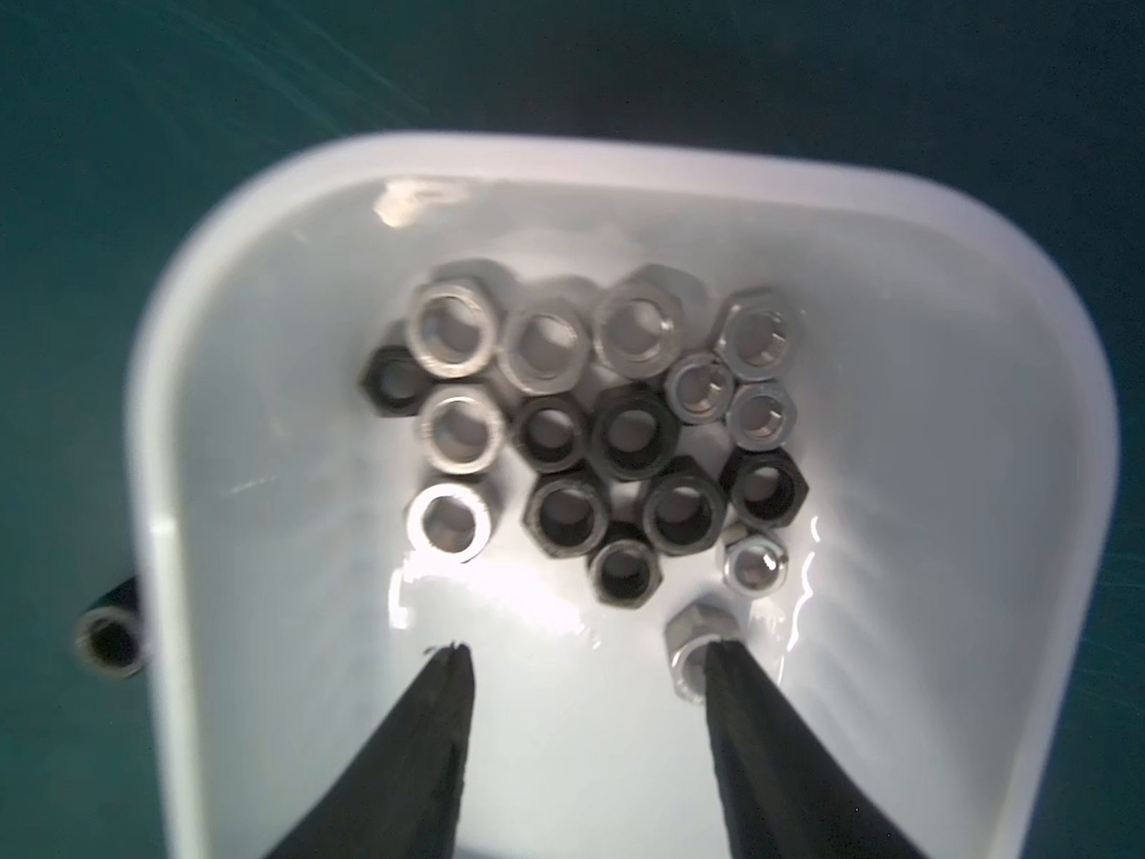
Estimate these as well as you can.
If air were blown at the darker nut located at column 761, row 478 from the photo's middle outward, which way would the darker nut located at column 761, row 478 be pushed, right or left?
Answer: Right.
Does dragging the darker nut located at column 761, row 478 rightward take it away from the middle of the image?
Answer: Yes.
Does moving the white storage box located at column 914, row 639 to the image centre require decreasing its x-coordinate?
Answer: Yes.
